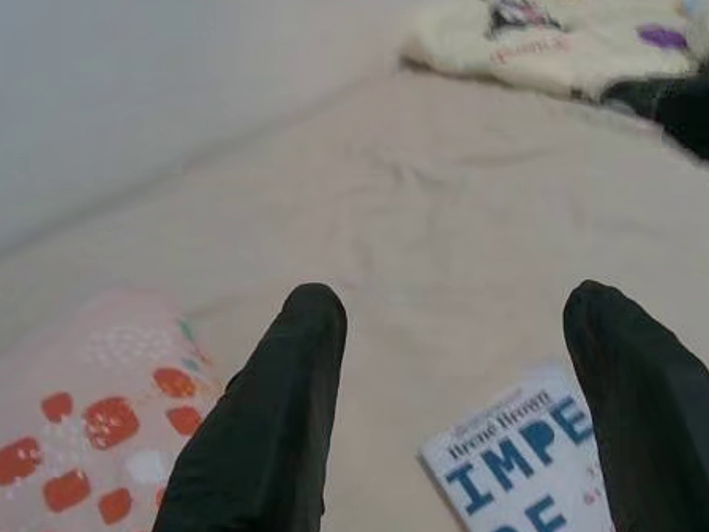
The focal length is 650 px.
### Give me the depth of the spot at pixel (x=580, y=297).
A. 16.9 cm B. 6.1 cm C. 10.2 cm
C.

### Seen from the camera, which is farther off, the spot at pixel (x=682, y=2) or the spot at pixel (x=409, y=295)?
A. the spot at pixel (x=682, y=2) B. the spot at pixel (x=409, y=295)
A.

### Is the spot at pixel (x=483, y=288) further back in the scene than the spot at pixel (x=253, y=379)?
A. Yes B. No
A.

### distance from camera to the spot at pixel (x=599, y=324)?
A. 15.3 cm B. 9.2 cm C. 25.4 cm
B.

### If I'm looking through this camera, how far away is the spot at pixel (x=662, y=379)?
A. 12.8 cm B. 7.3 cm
B.

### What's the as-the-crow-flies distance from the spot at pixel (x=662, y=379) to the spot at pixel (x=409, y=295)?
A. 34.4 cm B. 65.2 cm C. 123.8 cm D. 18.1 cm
B.

